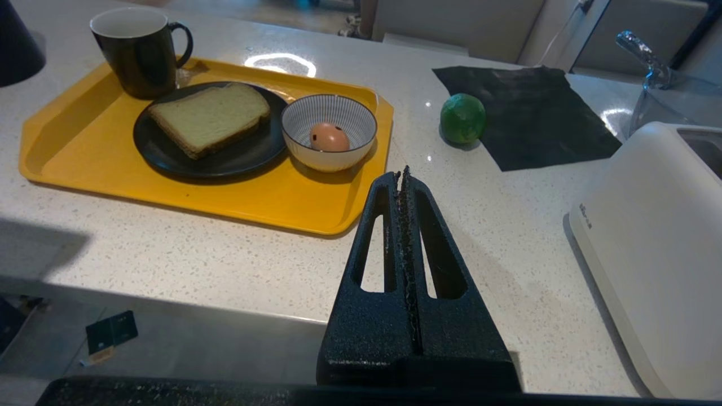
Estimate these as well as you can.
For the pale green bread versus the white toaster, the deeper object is the pale green bread.
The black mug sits 465 mm from the camera.
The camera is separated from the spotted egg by 444 mm.
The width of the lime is 63 mm.
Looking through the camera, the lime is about 498 mm away.
